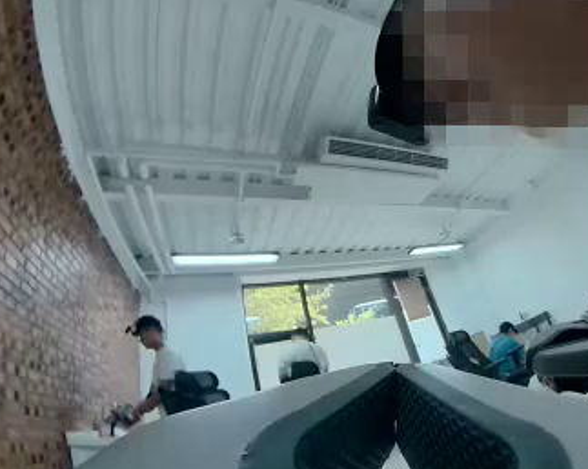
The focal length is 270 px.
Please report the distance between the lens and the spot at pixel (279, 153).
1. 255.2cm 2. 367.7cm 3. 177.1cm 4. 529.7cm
1.
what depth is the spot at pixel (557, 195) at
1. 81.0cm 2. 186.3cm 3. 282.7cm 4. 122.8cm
3.
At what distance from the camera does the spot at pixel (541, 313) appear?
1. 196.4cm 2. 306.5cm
2.
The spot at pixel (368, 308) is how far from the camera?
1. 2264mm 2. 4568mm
2.
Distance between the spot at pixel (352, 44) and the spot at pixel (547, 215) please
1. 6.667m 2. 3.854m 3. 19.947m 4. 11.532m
2.
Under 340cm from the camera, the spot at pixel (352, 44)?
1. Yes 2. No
1.
